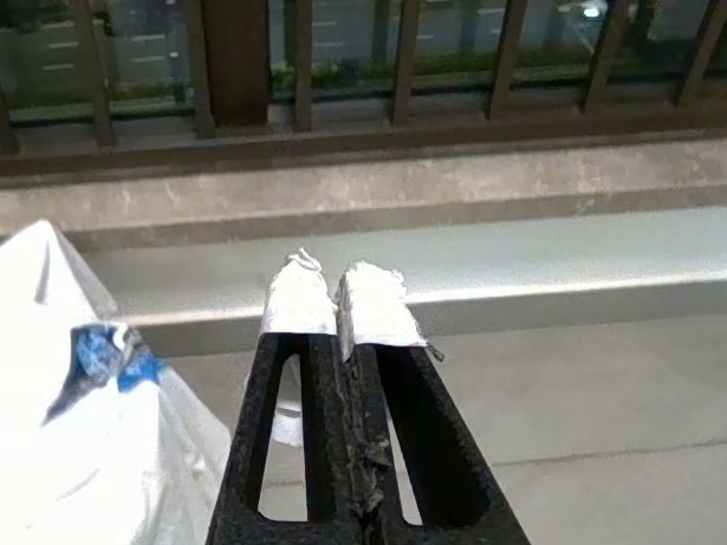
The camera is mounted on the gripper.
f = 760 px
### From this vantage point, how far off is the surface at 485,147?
105.1 centimetres

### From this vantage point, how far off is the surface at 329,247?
105.4 centimetres

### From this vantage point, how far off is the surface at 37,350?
70.6 centimetres

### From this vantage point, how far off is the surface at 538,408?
110.5 centimetres

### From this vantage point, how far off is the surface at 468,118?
102.7 centimetres

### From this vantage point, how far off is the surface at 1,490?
59.4 centimetres

